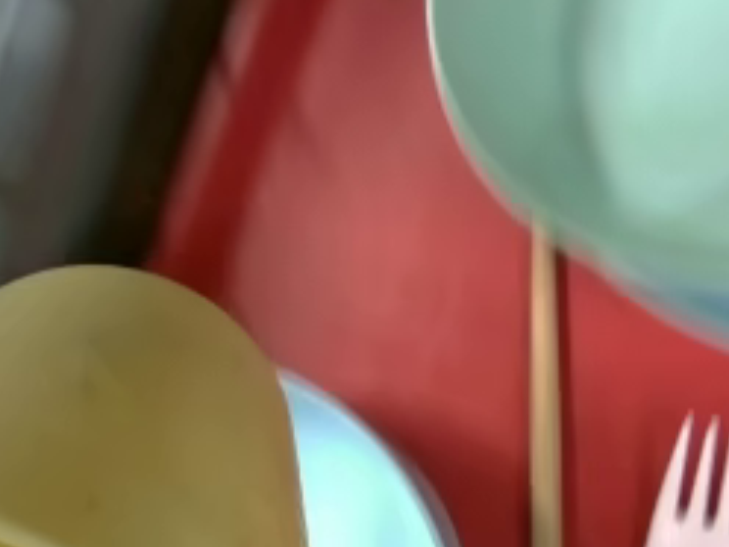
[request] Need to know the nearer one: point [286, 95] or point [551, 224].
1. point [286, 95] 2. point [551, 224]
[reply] 2. point [551, 224]
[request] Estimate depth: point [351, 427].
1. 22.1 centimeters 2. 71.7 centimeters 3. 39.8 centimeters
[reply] 1. 22.1 centimeters
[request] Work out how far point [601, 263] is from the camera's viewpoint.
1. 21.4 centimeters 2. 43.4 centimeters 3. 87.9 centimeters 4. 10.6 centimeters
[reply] 1. 21.4 centimeters
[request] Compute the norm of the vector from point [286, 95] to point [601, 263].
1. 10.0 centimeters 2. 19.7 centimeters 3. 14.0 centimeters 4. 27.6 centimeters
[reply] 1. 10.0 centimeters
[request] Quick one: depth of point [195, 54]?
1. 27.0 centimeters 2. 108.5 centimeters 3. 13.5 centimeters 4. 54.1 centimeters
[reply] 1. 27.0 centimeters
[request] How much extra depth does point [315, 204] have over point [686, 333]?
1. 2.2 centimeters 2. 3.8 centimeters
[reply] 2. 3.8 centimeters
